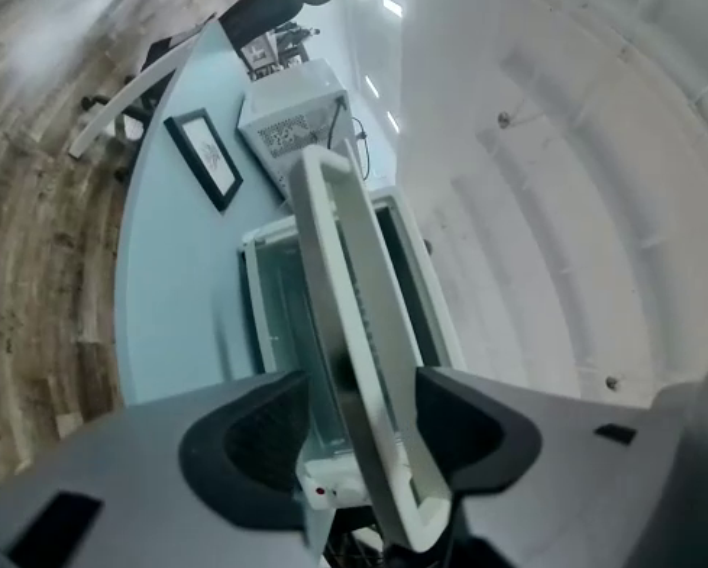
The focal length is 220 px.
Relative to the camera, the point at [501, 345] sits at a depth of 4.51 m.
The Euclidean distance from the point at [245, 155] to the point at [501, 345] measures 5.81 m.
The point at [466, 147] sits 3.37 m from the camera.
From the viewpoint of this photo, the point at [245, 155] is 0.41 m away.
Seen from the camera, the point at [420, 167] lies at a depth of 3.85 m.
